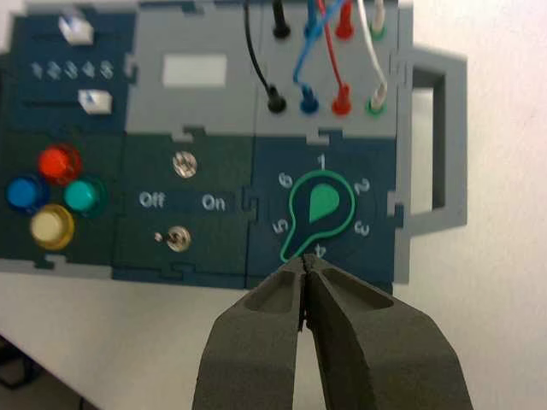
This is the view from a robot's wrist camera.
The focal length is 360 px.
Tell me the distance from the viewpoint to the knob near (320, 213). Give it in centimeters. Roughly is fine.
Answer:
23 cm or so.
The spot at (515, 288): less than 13 cm from camera? Reply YES or NO.
Answer:
NO
Which is closest to the camera between the spot at (39, 285) and the spot at (450, 64)?
Answer:
It looks like the spot at (450, 64) is nearer.
Which is further into the scene, the spot at (69, 42) or the spot at (379, 342)?
Answer:
I'd go with the spot at (69, 42).
What's the depth of the spot at (318, 90) in this frame? Give it in centimeters. Roughly is fine.
Answer:
The spot at (318, 90) sits about 26 cm away.
